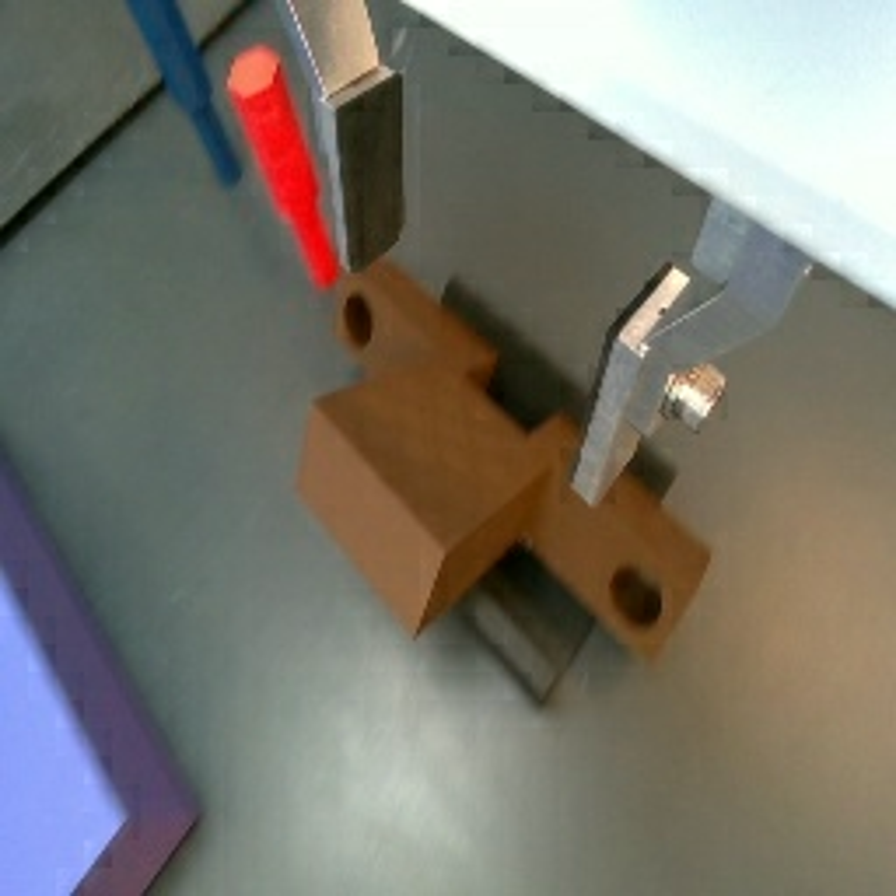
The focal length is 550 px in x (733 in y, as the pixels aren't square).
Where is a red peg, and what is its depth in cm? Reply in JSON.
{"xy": [257, 85], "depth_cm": 22.3}
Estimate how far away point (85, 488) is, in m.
0.29
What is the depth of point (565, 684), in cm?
23.1
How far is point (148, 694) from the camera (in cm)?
25.1
